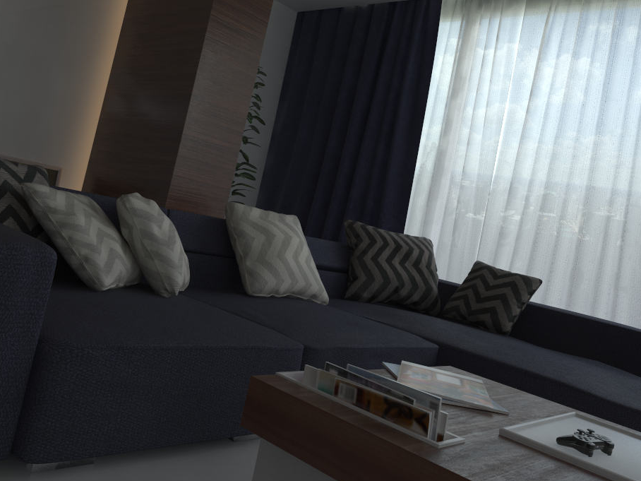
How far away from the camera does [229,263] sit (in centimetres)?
285

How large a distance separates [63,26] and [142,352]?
346cm

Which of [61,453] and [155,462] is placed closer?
[61,453]

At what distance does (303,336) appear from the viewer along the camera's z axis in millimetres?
2119

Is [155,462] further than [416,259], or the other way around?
[416,259]

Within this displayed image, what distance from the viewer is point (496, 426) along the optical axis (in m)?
1.30

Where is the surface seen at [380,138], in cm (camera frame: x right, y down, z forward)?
(47, -79, 477)

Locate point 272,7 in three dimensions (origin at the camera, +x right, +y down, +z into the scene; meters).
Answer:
(-0.42, -2.06, 5.37)

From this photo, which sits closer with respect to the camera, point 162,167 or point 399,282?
point 399,282

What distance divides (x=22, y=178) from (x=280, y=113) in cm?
372

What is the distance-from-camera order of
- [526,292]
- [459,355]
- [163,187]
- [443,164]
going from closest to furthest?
[459,355] < [526,292] < [163,187] < [443,164]

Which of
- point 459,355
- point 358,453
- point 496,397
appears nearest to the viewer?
point 358,453

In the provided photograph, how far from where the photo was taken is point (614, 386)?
2.42 m

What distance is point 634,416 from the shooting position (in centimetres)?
214

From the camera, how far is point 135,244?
7.10 feet

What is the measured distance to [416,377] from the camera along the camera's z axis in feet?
5.08

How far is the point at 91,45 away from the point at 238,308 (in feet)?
9.64

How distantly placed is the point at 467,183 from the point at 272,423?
336 cm

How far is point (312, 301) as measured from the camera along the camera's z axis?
2.91 m

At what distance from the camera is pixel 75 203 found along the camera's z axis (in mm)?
2040

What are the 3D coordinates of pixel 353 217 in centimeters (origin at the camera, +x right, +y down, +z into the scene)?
(26, -18, 486)

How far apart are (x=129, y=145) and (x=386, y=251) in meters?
1.86

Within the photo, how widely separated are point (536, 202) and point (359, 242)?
132 cm
